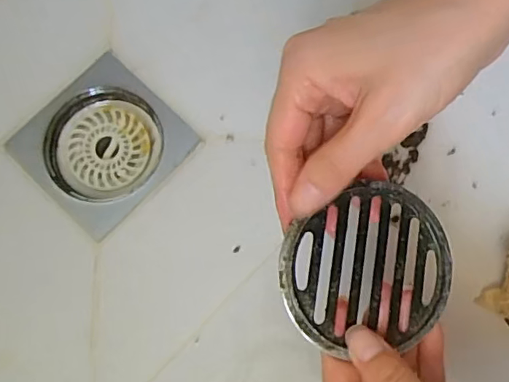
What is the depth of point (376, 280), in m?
0.24
